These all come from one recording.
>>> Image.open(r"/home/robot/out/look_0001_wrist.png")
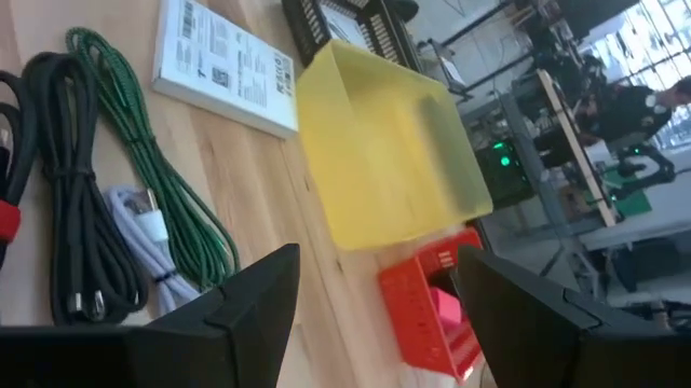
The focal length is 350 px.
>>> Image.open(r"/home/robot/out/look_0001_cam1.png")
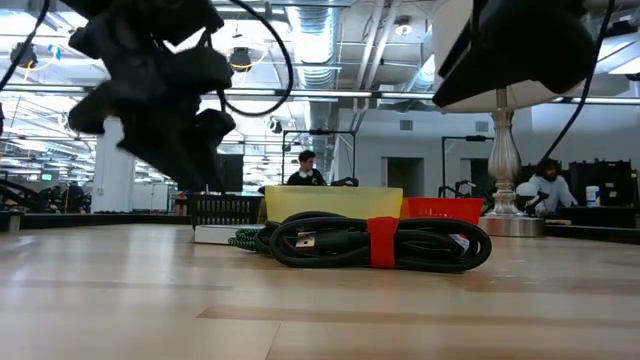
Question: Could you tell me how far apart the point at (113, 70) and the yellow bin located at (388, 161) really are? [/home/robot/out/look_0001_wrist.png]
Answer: 30.1 centimeters

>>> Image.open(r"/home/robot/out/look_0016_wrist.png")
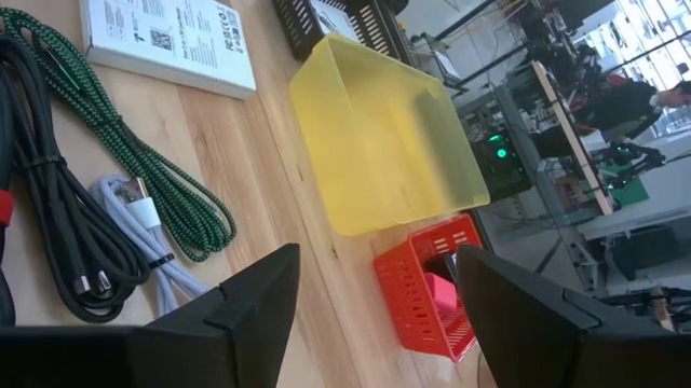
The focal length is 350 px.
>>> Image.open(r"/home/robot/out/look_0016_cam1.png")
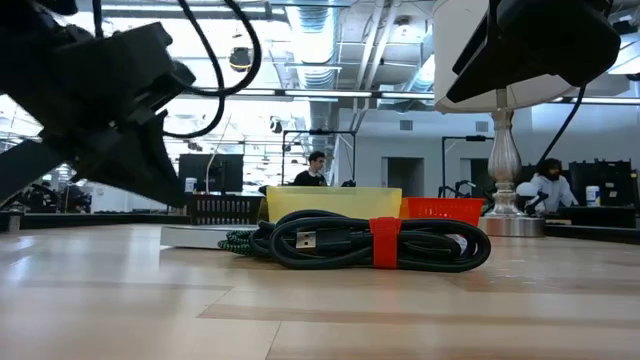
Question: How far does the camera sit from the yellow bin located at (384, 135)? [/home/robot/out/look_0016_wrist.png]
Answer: 46.2 centimeters

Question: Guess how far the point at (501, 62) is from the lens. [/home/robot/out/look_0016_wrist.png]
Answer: 292.2 centimeters

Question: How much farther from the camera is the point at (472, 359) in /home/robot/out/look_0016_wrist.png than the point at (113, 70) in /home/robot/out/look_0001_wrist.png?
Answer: 21.1 centimeters

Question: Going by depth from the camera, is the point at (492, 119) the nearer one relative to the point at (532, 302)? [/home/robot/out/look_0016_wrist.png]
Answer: no

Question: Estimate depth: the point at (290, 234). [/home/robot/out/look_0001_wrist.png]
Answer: 28.2 centimeters

